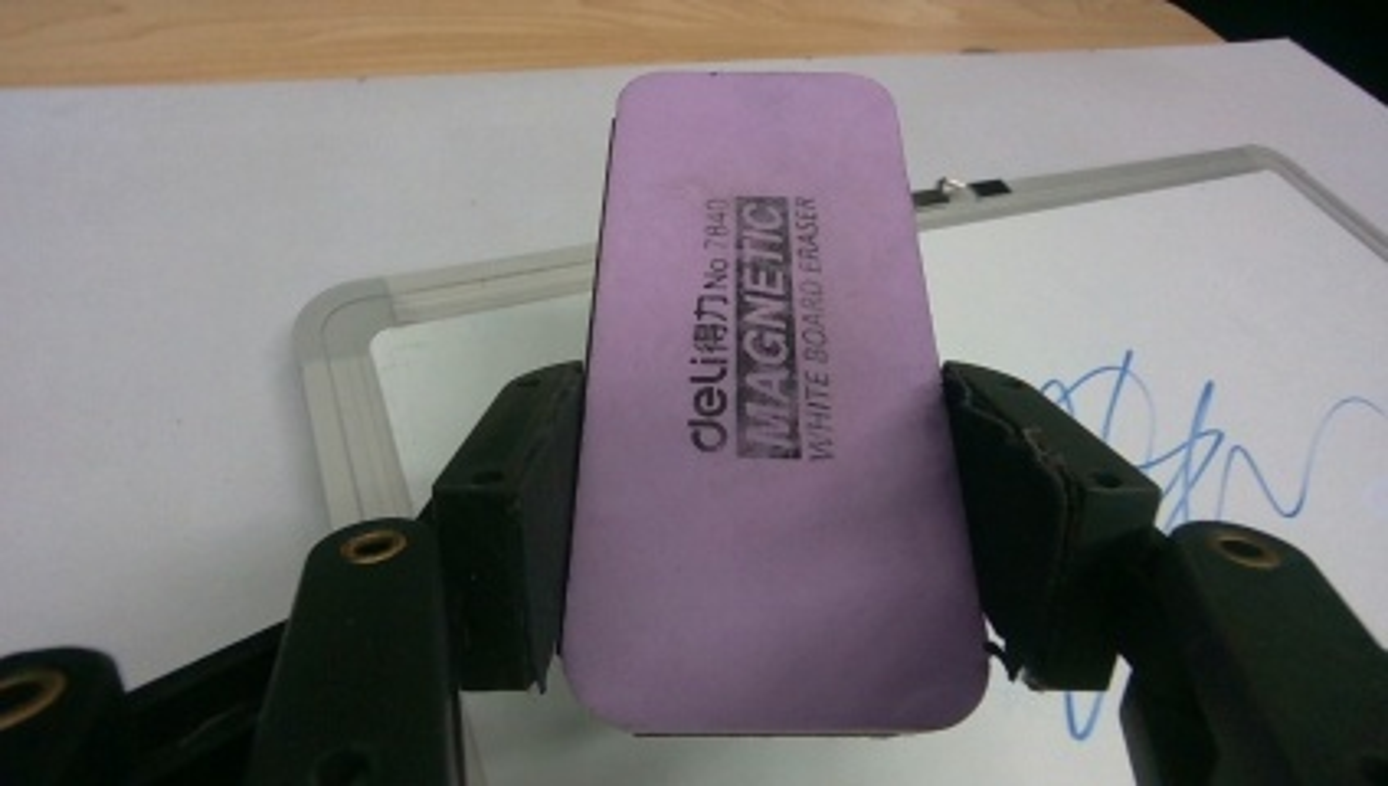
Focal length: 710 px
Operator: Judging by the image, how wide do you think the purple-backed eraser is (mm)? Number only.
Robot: 47
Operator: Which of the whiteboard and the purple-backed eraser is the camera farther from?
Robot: whiteboard
